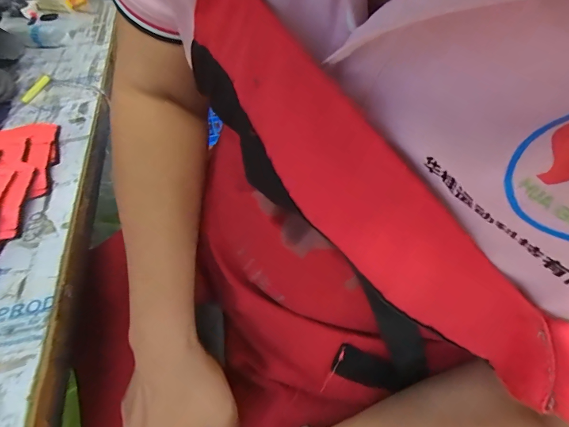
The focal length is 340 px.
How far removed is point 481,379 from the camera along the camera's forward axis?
231 mm

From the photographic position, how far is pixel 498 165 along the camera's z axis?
0.113 metres

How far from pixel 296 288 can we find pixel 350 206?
126 millimetres

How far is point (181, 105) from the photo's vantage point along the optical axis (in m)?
0.303

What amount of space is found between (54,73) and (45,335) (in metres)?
0.516

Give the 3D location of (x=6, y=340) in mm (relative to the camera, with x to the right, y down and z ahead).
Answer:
(-235, 108, 307)

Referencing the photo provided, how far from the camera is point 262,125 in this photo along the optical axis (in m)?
0.173

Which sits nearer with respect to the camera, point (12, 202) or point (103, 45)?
point (12, 202)

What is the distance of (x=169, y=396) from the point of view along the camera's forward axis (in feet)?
0.852

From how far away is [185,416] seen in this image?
0.263m

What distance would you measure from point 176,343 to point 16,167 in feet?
0.994

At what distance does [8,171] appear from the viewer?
0.398m

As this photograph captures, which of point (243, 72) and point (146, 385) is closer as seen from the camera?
point (243, 72)

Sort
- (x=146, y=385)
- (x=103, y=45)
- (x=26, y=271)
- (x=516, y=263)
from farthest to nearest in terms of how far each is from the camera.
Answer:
(x=103, y=45) > (x=26, y=271) > (x=146, y=385) > (x=516, y=263)

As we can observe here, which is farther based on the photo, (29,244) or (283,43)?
(29,244)

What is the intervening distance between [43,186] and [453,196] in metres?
0.458

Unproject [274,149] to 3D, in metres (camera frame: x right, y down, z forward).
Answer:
(-0.005, -0.032, 0.169)

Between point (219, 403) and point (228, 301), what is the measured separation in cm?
7.9

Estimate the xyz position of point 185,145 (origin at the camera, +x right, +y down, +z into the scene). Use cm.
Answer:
(-8.7, -6.0, 30.7)

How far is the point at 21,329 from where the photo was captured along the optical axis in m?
0.312

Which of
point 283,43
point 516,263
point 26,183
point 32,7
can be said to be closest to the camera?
point 516,263

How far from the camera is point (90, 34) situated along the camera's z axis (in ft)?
2.462

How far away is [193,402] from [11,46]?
692 mm
